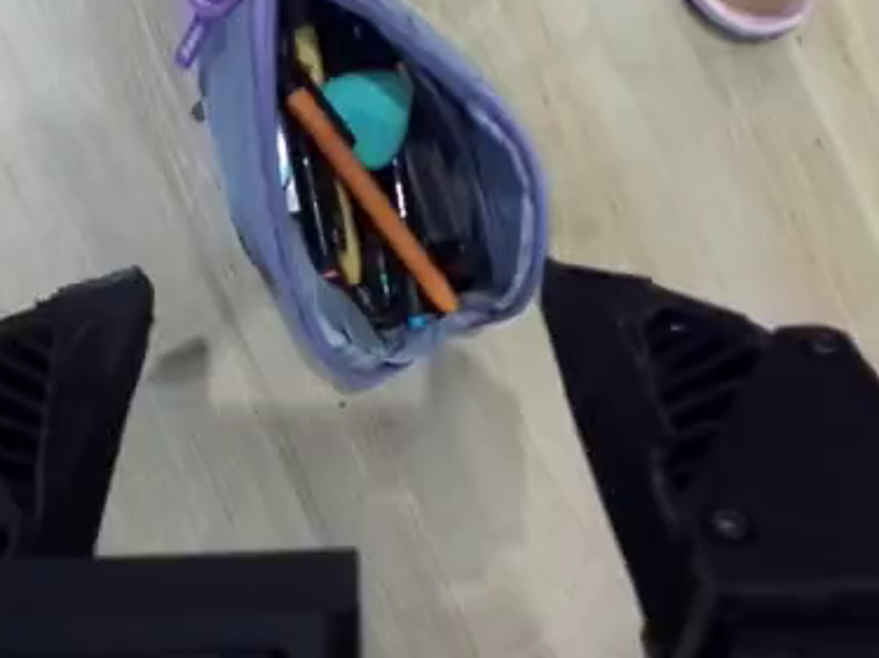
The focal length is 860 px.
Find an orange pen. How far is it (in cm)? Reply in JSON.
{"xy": [371, 200], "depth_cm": 35.2}
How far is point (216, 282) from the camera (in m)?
0.380
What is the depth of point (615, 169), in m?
0.419
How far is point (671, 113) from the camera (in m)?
0.428
